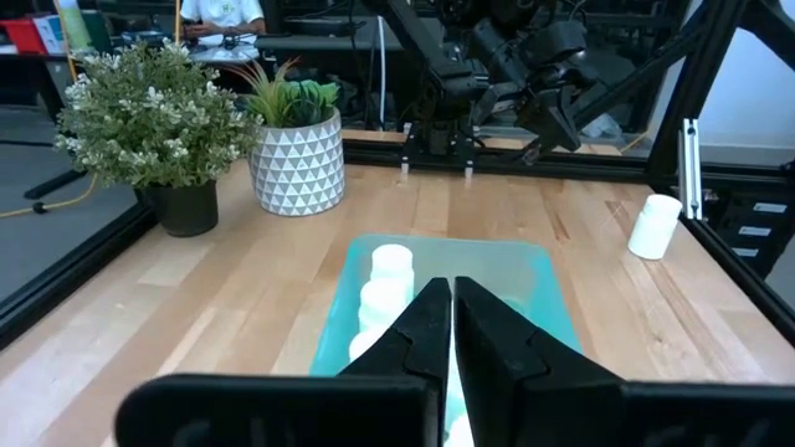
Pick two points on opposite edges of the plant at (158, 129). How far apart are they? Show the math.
Actual size ≈ 13.9 cm
Edges: (156, 50), (160, 184)
Apparent size = √((160 − 156)² + (184 − 50)²) = 134 px
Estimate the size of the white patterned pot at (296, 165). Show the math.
Actual size ≈ 12.4 cm
Edges: (252, 179), (341, 158)
Apparent size = √((341 − 252)² + (179 − 158)²) = 91 px
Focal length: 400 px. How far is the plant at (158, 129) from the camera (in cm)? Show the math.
Distance from the camera = focal length × actual size / apparent size = 400 × 13.9 / 134 = 41.5 cm
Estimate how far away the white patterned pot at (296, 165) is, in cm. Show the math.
Distance from the camera = focal length × actual size / apparent size = 400 × 12.4 / 91 = 54.5 cm
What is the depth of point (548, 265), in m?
0.366
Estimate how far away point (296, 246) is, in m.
0.500
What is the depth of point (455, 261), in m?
0.405
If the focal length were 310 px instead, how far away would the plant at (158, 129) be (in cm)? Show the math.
Distance from the camera = focal length × actual size / apparent size = 310 × 13.9 / 134 = 32.2 cm
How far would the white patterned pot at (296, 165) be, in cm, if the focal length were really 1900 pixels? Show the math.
Distance from the camera = focal length × actual size / apparent size = 1900 × 12.4 / 91 = 258.9 cm
